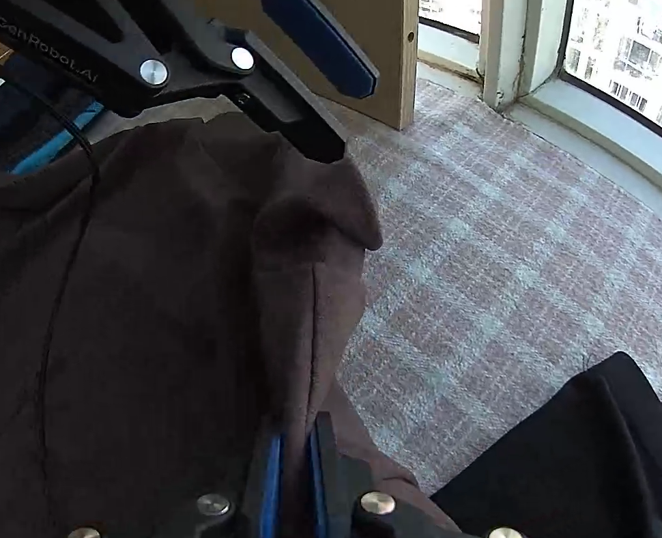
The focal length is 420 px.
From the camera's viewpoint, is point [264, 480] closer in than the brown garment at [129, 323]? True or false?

True.

